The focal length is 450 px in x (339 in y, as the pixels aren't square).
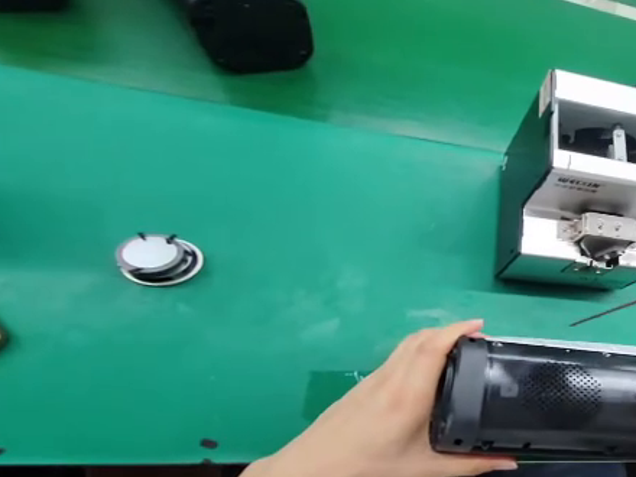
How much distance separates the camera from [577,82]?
1.048 ft

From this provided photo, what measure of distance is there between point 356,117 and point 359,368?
13.14 inches

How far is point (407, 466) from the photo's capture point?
26.5cm

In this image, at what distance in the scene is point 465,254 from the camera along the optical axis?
410 mm

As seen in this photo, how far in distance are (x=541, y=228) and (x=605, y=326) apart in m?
0.149

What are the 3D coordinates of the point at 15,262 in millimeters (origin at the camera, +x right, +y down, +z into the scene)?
(-202, 30, 453)

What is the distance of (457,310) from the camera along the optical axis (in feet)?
1.236

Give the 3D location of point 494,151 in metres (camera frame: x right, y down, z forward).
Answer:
(0.178, -0.126, 0.474)

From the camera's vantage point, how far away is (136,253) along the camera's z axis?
40.9 cm

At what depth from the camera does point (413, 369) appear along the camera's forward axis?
0.929ft

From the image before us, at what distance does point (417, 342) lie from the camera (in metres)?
0.299

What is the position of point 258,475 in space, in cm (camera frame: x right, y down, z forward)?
(-3.7, 19.1, 29.5)

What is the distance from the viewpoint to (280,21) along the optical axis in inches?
19.18

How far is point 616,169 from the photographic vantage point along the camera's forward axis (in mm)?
279
